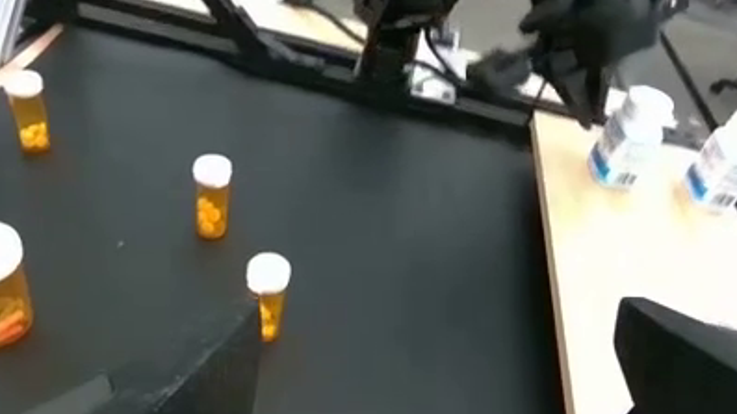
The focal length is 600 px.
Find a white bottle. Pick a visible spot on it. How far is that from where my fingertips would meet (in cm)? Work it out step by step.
Where the fingertips would meet: pixel (437, 319), depth ~ 10.9 cm
White bottle: pixel (626, 147), depth ~ 52.4 cm
Forward = object depth - fingertip depth = 52.4 - 10.9 = 41.5 cm
Right of the fingertips ~ 20.6 cm
Down from the fingertips ~ -7.9 cm
Total distance = sqrt(forward**2 + right**2 + down**2) = sqrt(41.5**2 + 20.6**2 + (-7.9)**2) = 47.0 cm
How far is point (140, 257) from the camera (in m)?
0.43
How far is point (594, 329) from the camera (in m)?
0.42
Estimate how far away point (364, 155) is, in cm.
57.9
